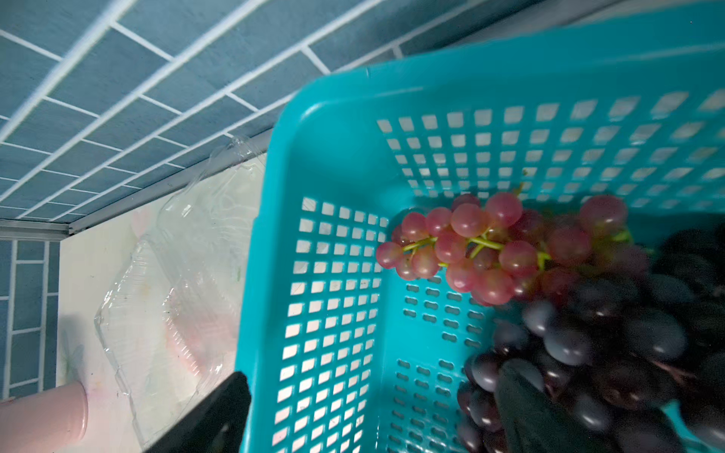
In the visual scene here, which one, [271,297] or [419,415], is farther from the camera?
[419,415]

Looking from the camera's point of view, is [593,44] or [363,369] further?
[363,369]

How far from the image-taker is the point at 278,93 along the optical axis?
246 millimetres

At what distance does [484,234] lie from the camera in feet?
0.50

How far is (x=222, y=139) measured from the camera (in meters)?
0.30

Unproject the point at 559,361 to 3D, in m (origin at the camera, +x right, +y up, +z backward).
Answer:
(0.095, -0.059, -0.125)

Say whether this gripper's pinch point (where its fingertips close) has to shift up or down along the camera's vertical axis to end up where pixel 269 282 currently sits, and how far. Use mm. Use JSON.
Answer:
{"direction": "up", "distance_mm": 29}

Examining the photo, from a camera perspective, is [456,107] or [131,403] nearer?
[456,107]

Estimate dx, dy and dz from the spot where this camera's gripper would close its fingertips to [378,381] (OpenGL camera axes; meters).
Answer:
(0.010, -0.059, -0.105)

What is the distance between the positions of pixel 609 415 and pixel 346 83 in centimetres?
17.7

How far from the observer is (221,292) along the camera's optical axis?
0.989 ft

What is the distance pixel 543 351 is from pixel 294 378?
0.438 ft

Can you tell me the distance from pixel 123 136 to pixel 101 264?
0.29m

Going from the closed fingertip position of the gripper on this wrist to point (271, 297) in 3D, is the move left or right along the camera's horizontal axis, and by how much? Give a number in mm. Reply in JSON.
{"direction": "left", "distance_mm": 46}

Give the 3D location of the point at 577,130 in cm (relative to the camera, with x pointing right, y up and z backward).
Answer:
(8.9, 4.0, -10.6)

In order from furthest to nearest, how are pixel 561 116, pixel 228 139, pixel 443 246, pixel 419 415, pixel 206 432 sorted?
pixel 228 139, pixel 419 415, pixel 443 246, pixel 561 116, pixel 206 432

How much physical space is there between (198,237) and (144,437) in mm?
267

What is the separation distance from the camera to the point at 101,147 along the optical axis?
0.29 metres

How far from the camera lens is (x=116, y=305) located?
406 millimetres

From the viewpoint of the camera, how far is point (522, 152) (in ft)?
0.41

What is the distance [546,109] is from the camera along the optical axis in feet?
0.33

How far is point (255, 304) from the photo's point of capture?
0.405 ft

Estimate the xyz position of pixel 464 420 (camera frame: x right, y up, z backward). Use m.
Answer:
(0.064, -0.112, -0.163)

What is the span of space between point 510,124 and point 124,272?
21.37 inches

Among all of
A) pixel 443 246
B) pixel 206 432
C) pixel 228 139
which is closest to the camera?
pixel 206 432

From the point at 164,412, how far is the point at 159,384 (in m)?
0.03

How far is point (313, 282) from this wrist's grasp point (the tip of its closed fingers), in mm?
66
